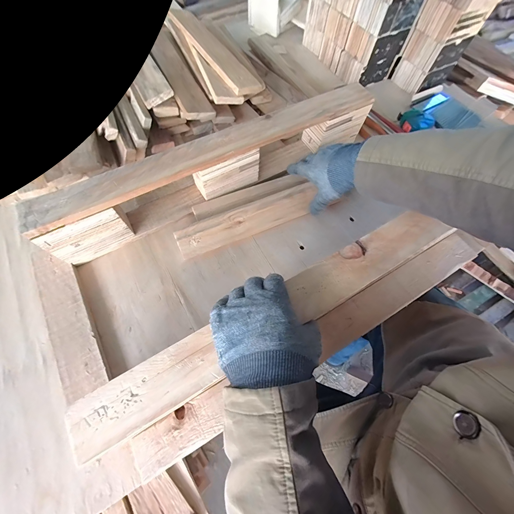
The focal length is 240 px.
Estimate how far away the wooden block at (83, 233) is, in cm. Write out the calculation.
Edge pixels: (43, 249), (127, 217)
True size: about 15.7 cm
Apparent size = sqrt((127 - 43)^2 + (249 - 217)^2) = 90 px
Distance from the camera = focal length * true size / apparent size = 240 * 15.7 / 90 = 41.9 cm
